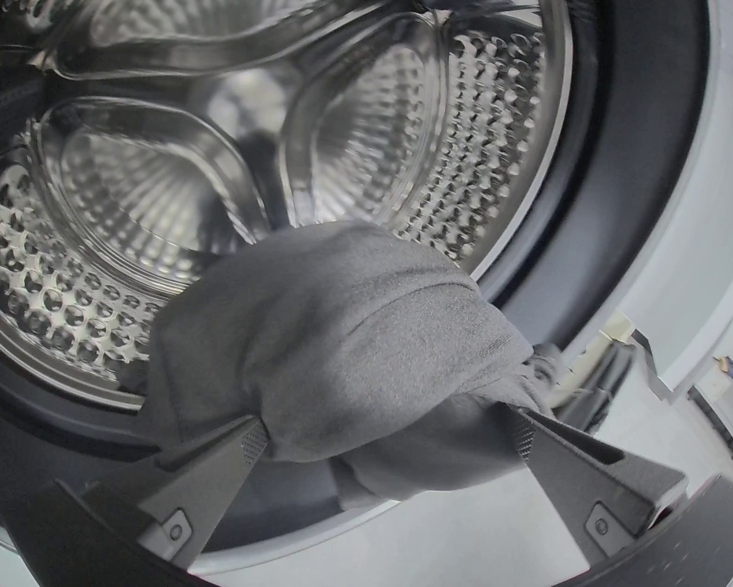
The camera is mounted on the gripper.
the spot at [444, 497] depth from viewpoint ... 36.0 cm
camera depth of the spot at [193, 267] ... 26.6 cm
the spot at [310, 100] depth from viewpoint ... 21.0 cm
the spot at [435, 506] observed depth ... 34.2 cm
camera depth of the spot at [333, 150] ... 26.1 cm
the spot at [353, 86] distance from viewpoint ... 22.0 cm
the spot at [577, 160] z-depth ... 9.2 cm
the spot at [577, 160] ↔ the spot at [193, 267] distance ... 37.7 cm
